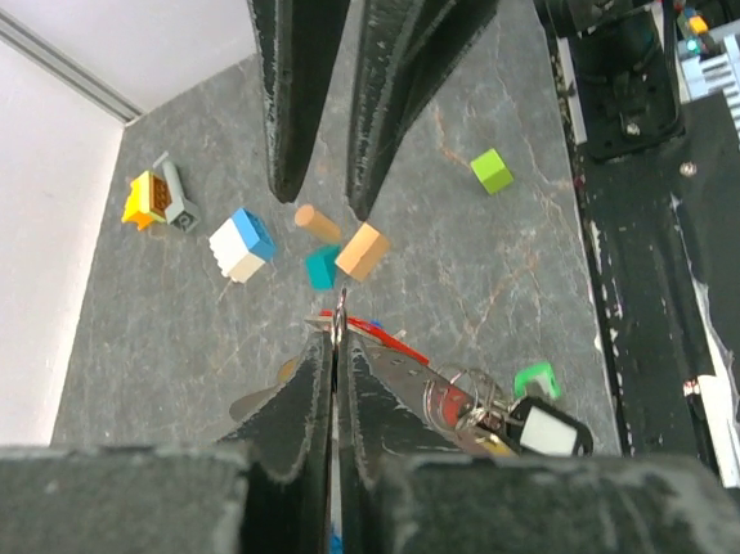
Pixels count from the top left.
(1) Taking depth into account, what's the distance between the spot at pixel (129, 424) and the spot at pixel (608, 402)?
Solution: 532 millimeters
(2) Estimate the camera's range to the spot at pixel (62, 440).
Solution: 714 millimeters
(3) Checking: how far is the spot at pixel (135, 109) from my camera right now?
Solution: 968 millimeters
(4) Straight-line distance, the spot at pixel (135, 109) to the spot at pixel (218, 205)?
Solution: 388 millimeters
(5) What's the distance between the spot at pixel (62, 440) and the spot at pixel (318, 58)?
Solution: 742 millimeters
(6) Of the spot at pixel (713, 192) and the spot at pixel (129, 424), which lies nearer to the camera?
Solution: the spot at pixel (713, 192)
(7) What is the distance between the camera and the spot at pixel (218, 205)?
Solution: 721 millimeters
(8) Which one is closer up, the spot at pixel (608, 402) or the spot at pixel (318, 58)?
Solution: the spot at pixel (318, 58)
